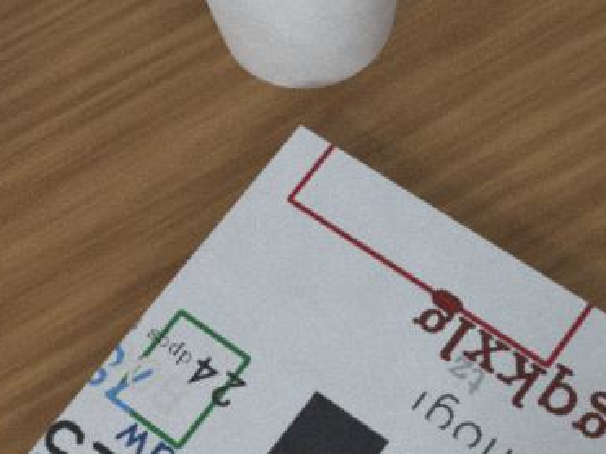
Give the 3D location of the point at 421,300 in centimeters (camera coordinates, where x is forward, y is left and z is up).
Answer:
(43.4, -3.6, -2.2)

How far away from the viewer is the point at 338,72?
1.570 ft

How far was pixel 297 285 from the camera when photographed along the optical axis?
1.440ft

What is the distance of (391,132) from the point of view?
18.78 inches

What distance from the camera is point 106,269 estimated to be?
1.517 feet

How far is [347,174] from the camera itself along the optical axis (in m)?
0.454

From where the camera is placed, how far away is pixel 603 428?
1.359 feet

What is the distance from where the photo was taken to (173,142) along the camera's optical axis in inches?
18.93

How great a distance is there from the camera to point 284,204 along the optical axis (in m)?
0.451

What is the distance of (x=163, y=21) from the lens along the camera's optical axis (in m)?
0.502

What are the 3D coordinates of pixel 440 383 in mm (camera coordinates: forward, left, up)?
(423, -41, -46)
